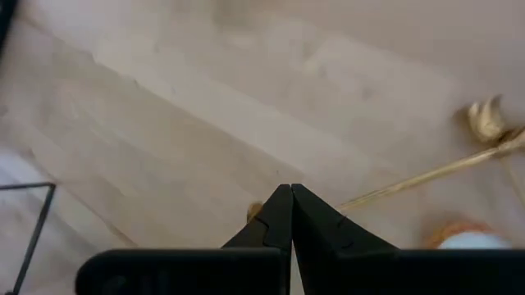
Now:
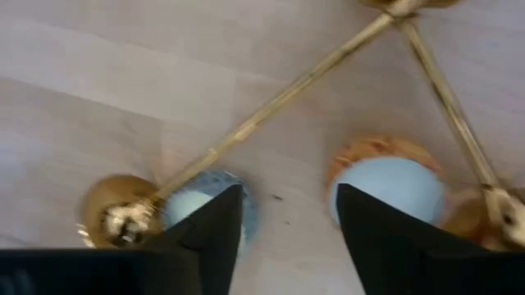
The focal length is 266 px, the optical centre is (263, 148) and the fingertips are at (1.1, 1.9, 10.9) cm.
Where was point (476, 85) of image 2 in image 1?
out of view
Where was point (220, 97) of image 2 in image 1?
[356, 172]
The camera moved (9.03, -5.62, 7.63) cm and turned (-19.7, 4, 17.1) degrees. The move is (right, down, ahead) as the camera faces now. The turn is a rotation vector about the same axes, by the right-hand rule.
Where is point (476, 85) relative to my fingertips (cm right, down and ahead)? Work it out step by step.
In image 1: out of view, so can't triangulate
Estimated depth ≈ 13.5 cm
Right of the camera = (x − centre x) × depth / focal length = (476 − 263) × 13.5 / 266 = 10.8 cm
Down from the camera = (y − centre y) × depth / focal length = (85 − 148) × 13.5 / 266 = -3.2 cm
From the fingertips = (right, down, depth) − fingertips = (10.8, -3.2, 13.5) − (1.1, 1.9, 10.9) = (9.7, -5.1, 2.6) cm
Between the fingers? no
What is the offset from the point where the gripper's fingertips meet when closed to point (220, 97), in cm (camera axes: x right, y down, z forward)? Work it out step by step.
In image 1: (356, 172)
Lens distortion: small
Without the rotation = (356, 172) rotated by (19.7, -4, -17.1) degrees = (329, 54)
Parallax in x = 329 − 220 = 109 px
Pixels from centre = 329 − 263 = 66 px
Depth = (focal length × move right − pixels from centre × move ahead) / parallax = (266 × 9.03 − 66 × 7.63) / 109 = (2401.98 − 503.58) / 109 = 1898.4 / 109 = 17.4 cm
Right of the camera = (x − centre x) × depth / focal length = (220 − 263) × 17.4 / 266 = -2.8 cm
Down from the camera = (y − centre y) × depth / focal length = (97 − 148) × 17.4 / 266 = -3.3 cm
From the fingertips = (right, down, depth) − fingertips = (-2.8, -3.3, 17.4) − (1.1, 1.9, 10.9) = (-3.9, -5.2, 6.5) cm
Between the fingers? no
